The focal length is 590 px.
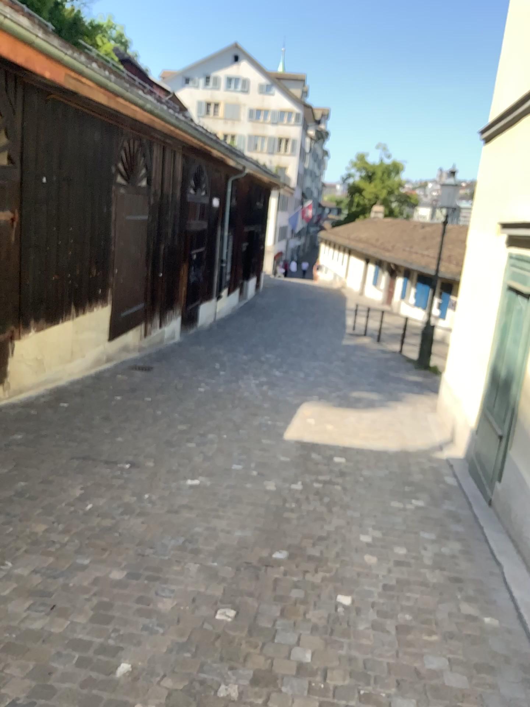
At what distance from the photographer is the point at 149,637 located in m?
2.50

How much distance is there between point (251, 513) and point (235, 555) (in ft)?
2.18

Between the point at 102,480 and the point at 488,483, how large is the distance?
2908 mm

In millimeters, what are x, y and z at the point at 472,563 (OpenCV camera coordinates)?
(1213, 1249, 3504)

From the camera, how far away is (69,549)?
325cm

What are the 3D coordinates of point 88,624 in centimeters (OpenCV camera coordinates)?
(-77, 118, 256)

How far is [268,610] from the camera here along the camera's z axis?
280 centimetres

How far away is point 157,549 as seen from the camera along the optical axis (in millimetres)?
3336

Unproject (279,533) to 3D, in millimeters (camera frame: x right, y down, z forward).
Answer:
(79, 1139, 3732)

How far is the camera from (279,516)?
4008mm

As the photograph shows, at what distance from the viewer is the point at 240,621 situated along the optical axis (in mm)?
2686

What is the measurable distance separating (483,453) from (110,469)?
9.74ft

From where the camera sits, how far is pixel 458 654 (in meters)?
2.58

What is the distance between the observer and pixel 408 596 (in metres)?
3.06

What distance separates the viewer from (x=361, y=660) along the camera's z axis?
2.47 metres
